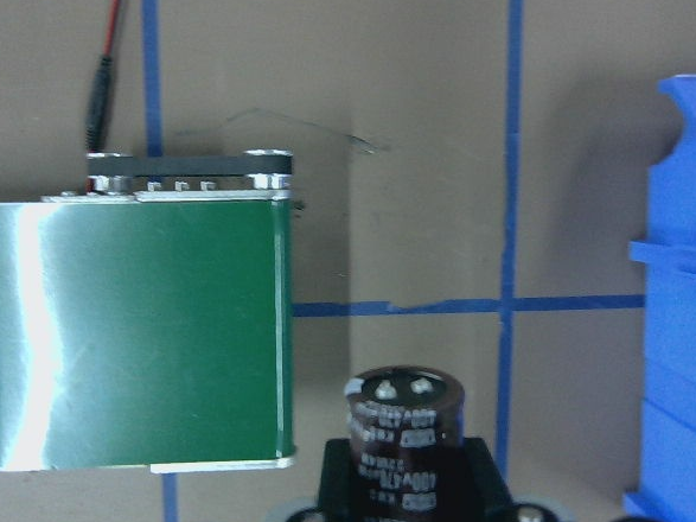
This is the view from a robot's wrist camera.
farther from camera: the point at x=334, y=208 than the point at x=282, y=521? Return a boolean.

true

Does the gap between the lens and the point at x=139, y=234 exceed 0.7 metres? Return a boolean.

false

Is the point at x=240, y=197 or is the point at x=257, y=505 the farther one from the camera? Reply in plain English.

The point at x=257, y=505 is the more distant one.

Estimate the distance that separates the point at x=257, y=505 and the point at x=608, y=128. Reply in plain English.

Straight line: 0.356 metres.

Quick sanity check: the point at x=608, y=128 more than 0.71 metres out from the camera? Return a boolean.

false

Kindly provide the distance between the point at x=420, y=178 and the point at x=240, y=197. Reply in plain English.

Around 0.128 metres, point to point.

